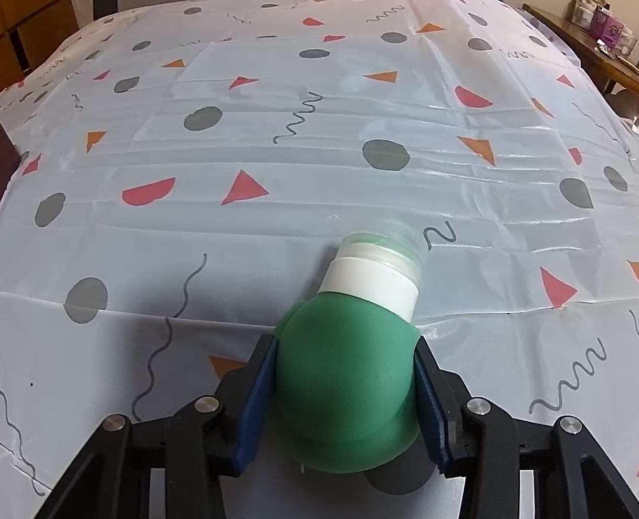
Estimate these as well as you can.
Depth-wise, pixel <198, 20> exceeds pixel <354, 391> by 11.7 inches.
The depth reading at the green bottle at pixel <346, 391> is 3.5 inches.
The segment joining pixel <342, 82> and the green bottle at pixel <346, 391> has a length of 9.8 inches.
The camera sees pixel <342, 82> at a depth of 9.7 inches.
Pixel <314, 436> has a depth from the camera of 3.5 inches.
